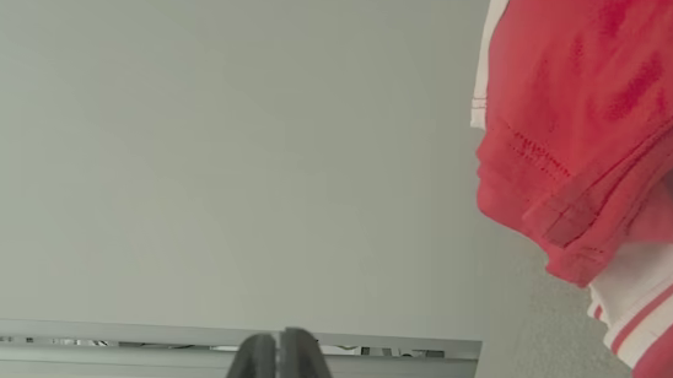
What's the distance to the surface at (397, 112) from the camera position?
around 64.5cm
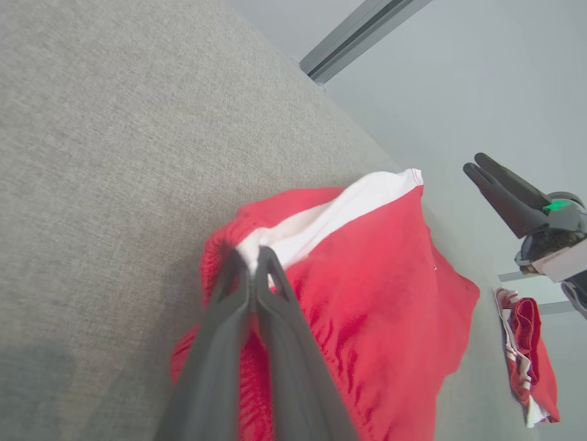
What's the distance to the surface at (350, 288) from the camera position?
around 18.3cm
